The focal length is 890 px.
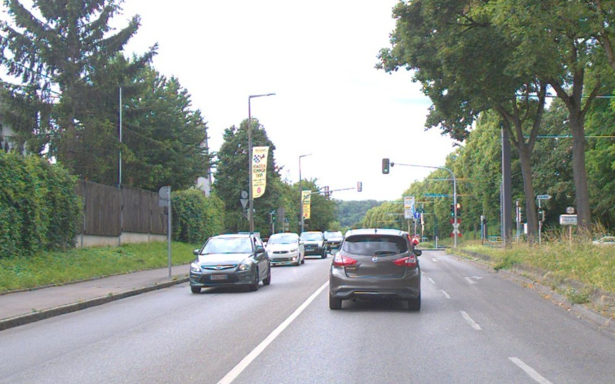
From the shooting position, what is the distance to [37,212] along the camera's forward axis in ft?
94.6

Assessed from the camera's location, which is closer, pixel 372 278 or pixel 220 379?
pixel 220 379

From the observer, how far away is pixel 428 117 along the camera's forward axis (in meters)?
36.0

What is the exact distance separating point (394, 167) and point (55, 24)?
26319 millimetres

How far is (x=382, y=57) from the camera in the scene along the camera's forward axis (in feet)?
119

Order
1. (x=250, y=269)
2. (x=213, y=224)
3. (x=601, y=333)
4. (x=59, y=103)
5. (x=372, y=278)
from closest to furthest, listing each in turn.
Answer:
(x=601, y=333) < (x=372, y=278) < (x=250, y=269) < (x=59, y=103) < (x=213, y=224)

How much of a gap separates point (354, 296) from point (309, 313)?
872mm

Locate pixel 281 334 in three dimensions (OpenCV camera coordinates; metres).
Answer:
(-0.38, 1.99, 13.00)

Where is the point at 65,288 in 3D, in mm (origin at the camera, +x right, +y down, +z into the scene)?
(-6669, 2552, 25293)

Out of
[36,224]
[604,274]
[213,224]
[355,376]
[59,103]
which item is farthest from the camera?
[213,224]

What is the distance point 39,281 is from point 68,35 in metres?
21.5

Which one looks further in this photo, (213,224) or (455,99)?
(213,224)

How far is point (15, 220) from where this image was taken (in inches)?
1084

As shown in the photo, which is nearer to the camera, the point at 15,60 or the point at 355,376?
the point at 355,376

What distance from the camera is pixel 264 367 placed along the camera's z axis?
9843 millimetres

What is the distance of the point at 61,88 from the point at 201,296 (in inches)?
861

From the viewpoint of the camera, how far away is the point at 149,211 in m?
45.1

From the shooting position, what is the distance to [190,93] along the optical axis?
197ft

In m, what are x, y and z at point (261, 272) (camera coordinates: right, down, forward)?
(-1.25, 2.11, 24.61)

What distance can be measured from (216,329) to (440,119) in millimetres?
22255

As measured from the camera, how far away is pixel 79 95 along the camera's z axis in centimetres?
4531

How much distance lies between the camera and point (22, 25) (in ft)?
142

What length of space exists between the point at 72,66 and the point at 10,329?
28.2 m
